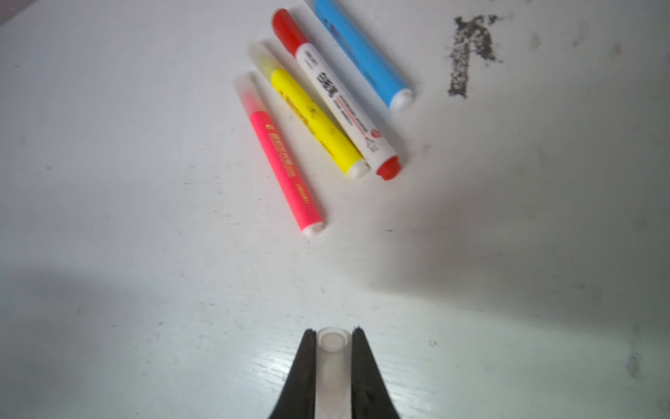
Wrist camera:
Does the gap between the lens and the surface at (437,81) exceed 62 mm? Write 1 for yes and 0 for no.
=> 1
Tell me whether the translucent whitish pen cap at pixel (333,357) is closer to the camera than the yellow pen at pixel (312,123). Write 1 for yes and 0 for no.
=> 1
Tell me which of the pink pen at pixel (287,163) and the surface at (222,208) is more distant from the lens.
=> the surface at (222,208)
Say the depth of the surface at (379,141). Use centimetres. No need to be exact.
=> 14 cm
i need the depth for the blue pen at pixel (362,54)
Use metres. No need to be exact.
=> 0.15 m
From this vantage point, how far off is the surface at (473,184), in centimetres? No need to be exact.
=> 13 cm
